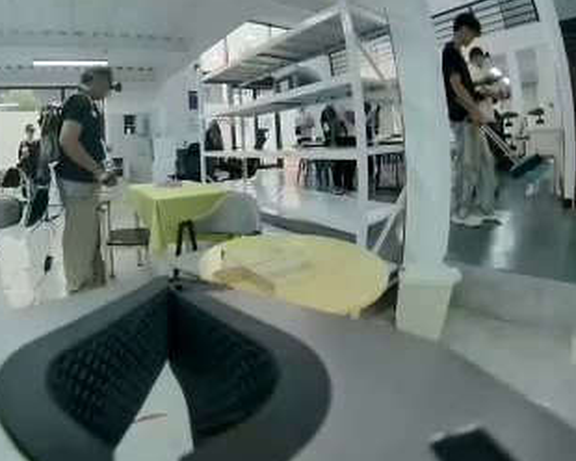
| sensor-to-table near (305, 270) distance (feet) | 3 |
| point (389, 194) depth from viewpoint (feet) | 14 |
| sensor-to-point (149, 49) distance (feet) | 11 |
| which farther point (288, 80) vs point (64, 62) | point (64, 62) |
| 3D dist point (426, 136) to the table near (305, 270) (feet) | 4 |
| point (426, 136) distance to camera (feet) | 6 |
